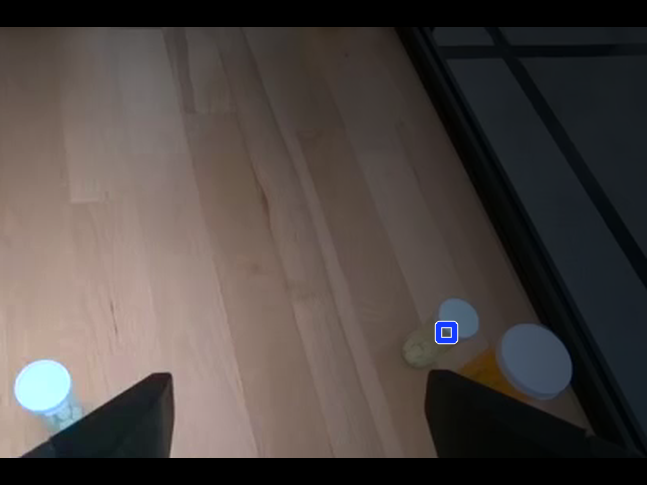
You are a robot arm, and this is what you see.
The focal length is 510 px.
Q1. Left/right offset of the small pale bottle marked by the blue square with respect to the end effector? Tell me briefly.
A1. 0.102 m to the right, approximately.

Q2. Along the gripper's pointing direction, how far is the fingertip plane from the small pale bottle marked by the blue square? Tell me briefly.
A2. 0.190 m from the fingertips.

